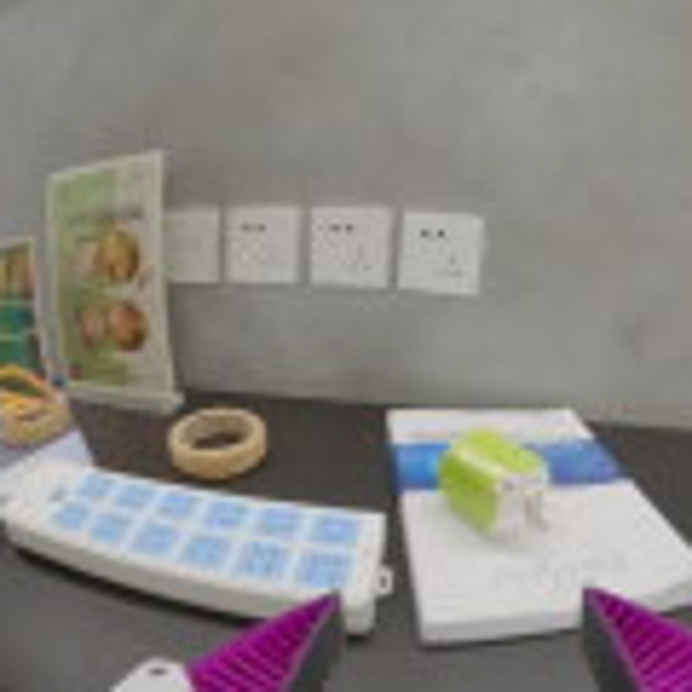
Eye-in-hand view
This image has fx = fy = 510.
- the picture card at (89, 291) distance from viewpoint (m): 0.60
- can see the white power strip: YES
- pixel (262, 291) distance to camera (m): 0.60
